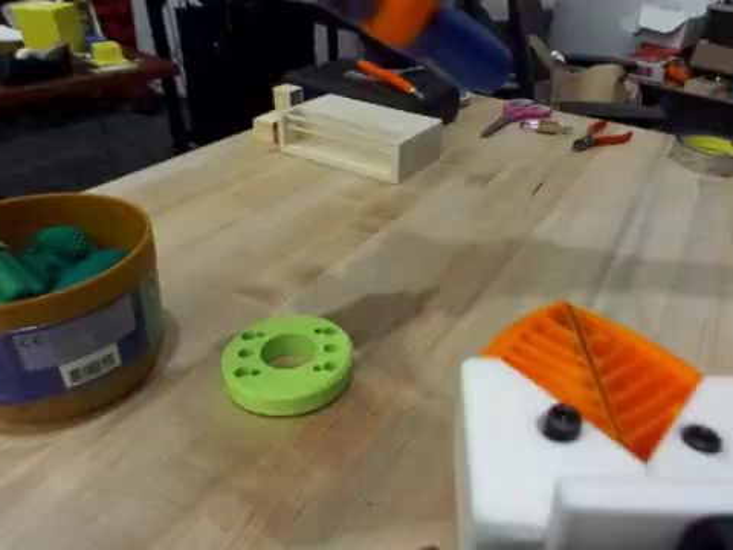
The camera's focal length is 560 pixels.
End to end, the pale wooden block at (351, 136) spans about 8.3 in.
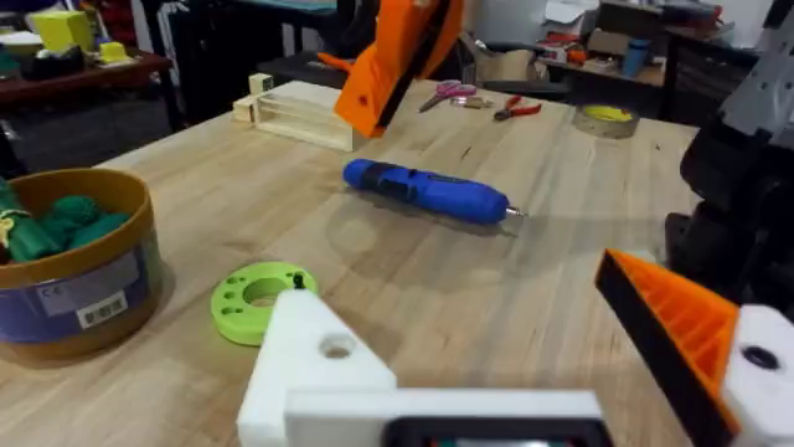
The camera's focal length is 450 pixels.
End to end, the screwdriver at (428, 191) spans about 8.7 in.
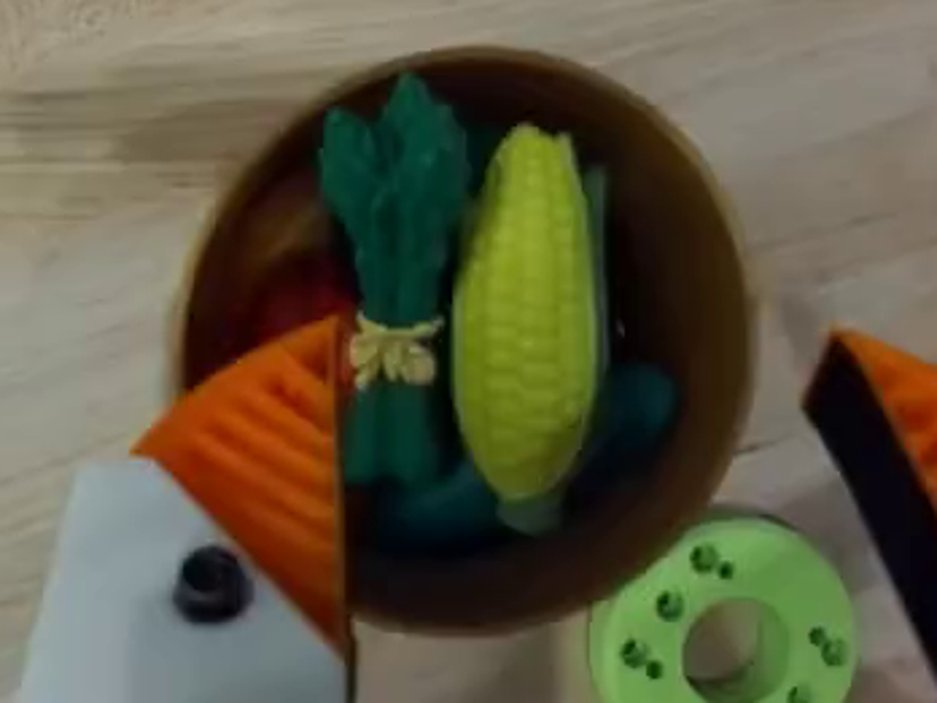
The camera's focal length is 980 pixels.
End to end, the vegetable at (523, 308) spans about 4.2 in.
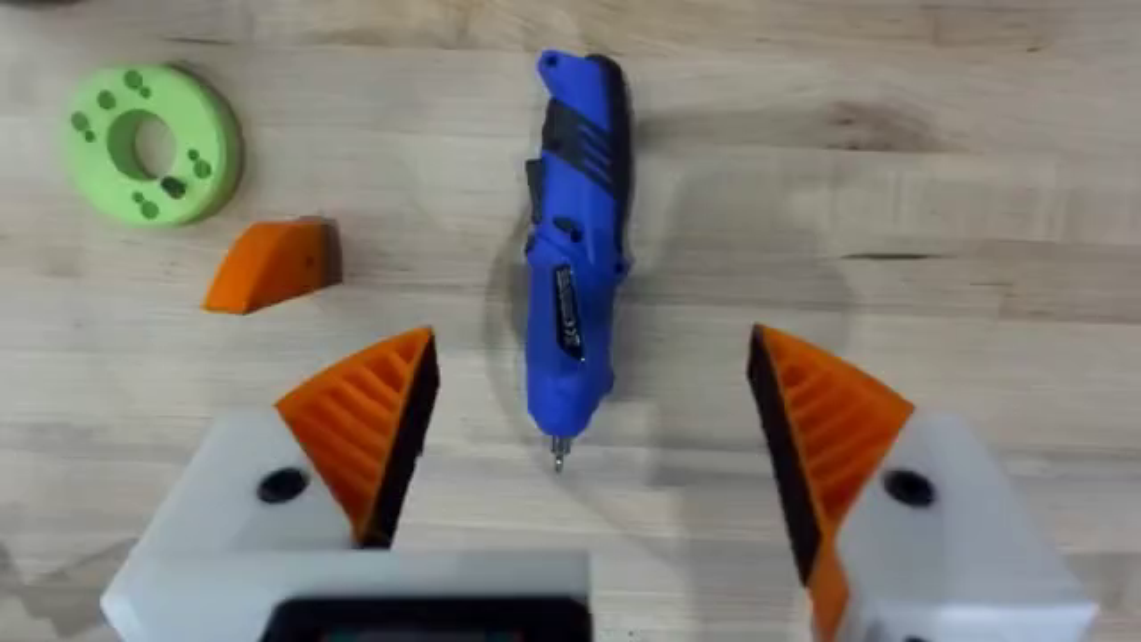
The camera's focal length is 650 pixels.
End to end, the blue screwdriver at (574, 268) spans about 7.8 in.
